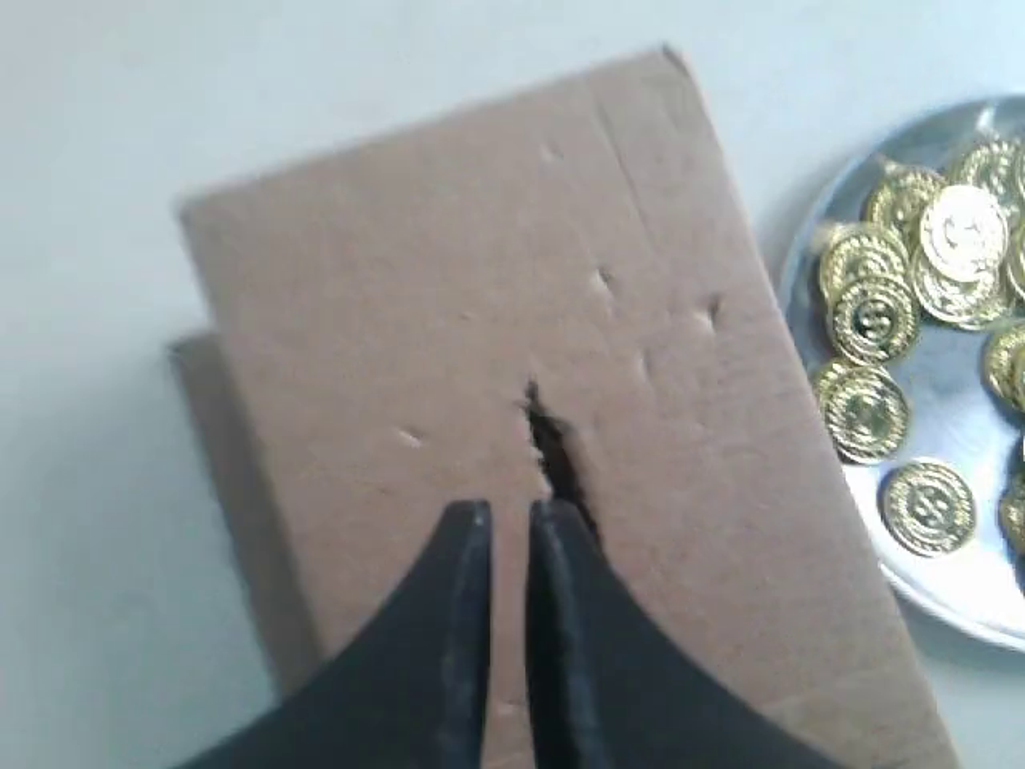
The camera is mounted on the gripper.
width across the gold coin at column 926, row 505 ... 0.034 m.
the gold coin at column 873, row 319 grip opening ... 0.034 m.
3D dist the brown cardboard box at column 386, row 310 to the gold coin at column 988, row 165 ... 0.242 m.
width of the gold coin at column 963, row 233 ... 0.033 m.
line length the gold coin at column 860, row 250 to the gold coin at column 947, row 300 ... 0.037 m.
